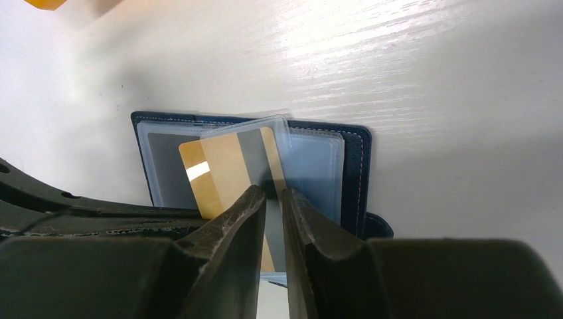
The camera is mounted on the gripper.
Input: How big is the gap between the gripper tips and the thin credit card at 231,162?
Output: 2.9 cm
